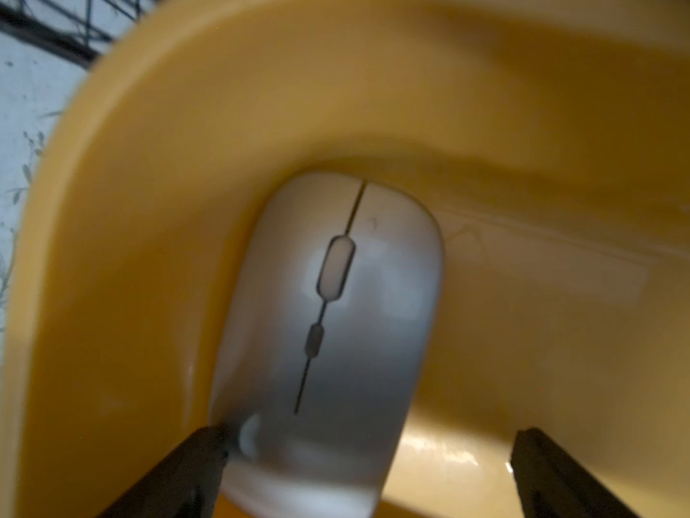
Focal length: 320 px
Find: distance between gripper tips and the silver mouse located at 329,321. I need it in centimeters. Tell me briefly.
My estimate: 4.0 centimeters.
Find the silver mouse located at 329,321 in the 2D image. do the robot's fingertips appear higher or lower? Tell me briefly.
The robot's fingertips are lower in the 2D image.
